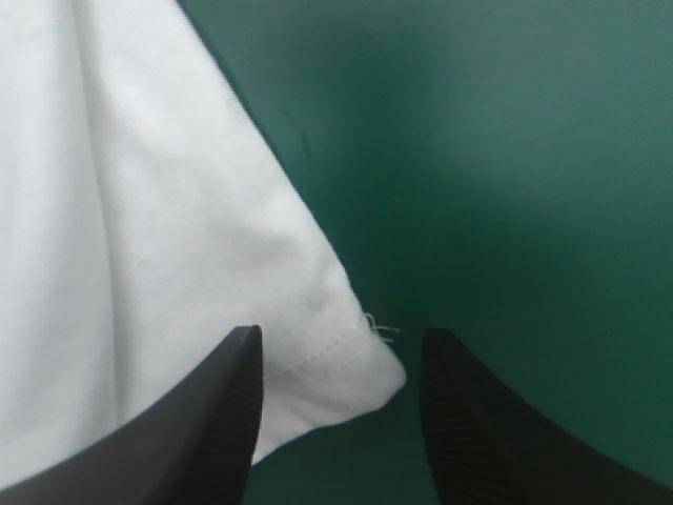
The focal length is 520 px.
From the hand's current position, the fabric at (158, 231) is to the left.
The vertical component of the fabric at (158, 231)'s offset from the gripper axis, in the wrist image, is 1 in up.
